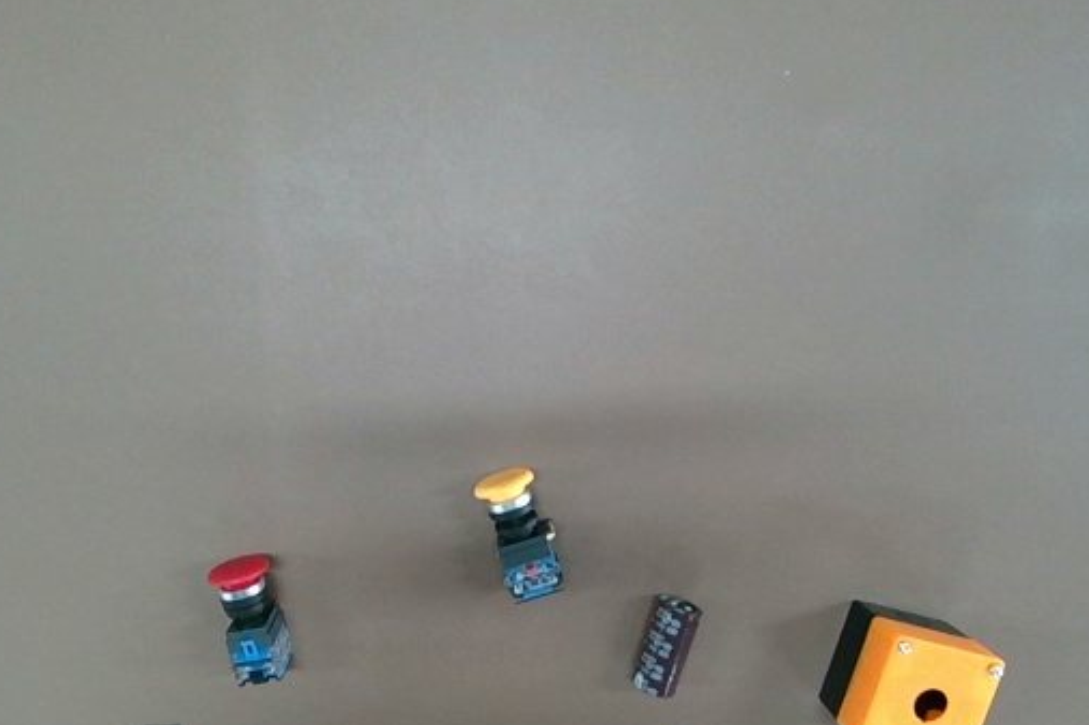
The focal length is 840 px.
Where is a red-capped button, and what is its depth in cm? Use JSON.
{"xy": [235, 575], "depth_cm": 52.7}
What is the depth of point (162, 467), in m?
0.543
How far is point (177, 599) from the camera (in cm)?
56.0
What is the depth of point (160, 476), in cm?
54.4
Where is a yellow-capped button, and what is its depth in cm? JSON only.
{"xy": [508, 485], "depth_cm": 51.8}
